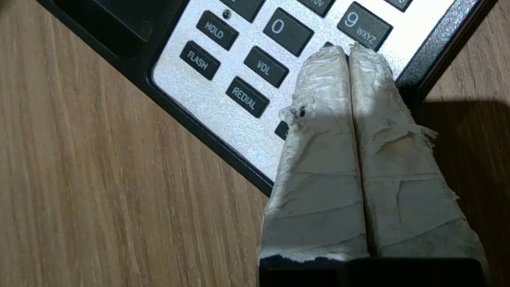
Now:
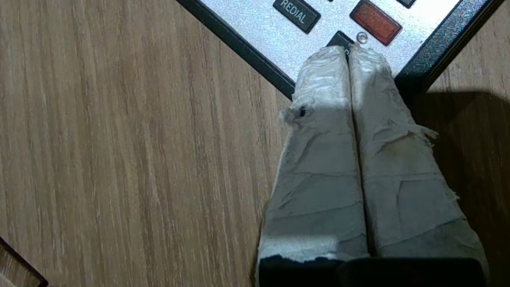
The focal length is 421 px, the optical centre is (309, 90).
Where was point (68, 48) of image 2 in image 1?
[48, 126]
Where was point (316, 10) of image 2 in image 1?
[265, 96]
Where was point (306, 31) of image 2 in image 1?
[257, 116]
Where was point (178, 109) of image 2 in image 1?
[153, 181]
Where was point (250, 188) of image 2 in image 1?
[223, 255]
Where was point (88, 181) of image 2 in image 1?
[72, 254]
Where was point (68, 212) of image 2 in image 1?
[53, 286]
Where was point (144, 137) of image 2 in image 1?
[122, 209]
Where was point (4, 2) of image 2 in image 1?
out of view
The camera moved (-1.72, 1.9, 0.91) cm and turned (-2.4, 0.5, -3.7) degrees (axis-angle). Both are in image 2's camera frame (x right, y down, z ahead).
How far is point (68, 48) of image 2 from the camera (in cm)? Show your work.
Match in image 1: (48, 126)
Lens distortion: small
Without the rotation = (48, 126) rotated by (2.4, -0.5, 3.7) degrees = (42, 91)
Parallax in y = 91 − 48 = 43 px
Pixels from centre = 91 − 90 = 1 px
Depth = (focal length × move down − pixels from centre × move ahead) ÷ parallax = (421 × 1.9 − 1 × 0.91) ÷ 43 = (799.9 − 0.91) ÷ 43 = 798.99 ÷ 43 = 18.6 cm
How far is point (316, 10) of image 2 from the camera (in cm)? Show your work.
Match in image 1: (265, 96)
Lens distortion: small
Without the rotation = (265, 96) rotated by (2.4, -0.5, 3.7) degrees = (262, 75)
Parallax in y = 75 − 10 = 65 px
Pixels from centre = 75 − 90 = -15 px
Depth = (focal length × move down − pixels from centre × move ahead) ÷ parallax = (421 × 1.9 − (-15) × 0.91) ÷ 65 = (799.9 − (-13.65)) ÷ 65 = 813.55 ÷ 65 = 12.5 cm
